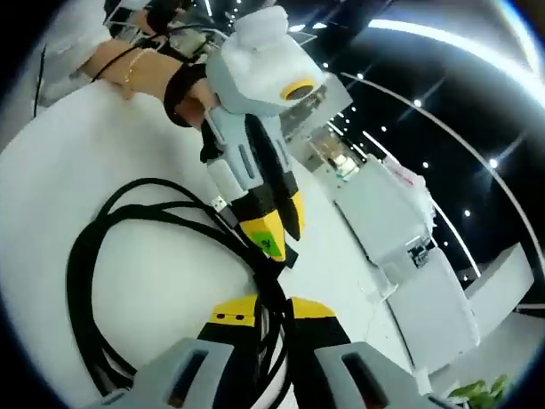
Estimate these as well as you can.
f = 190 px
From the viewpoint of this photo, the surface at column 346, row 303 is 26 cm away.
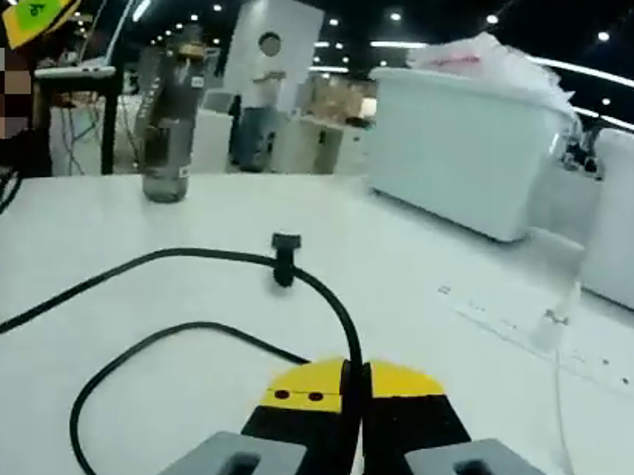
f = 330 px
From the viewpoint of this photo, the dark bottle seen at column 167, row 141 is 40 cm away.
